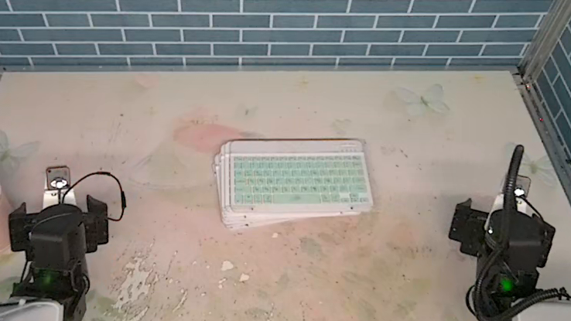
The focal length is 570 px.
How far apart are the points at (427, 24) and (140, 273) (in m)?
0.761
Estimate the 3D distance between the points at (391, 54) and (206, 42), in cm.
40.7
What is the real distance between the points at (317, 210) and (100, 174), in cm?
38.7
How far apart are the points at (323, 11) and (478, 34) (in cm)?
34.4
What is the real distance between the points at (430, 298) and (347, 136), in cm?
34.4
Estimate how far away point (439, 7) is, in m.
1.146
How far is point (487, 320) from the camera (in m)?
0.699
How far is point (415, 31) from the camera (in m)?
1.198
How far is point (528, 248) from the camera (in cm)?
70.0
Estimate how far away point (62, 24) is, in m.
1.180
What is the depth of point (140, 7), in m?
1.149
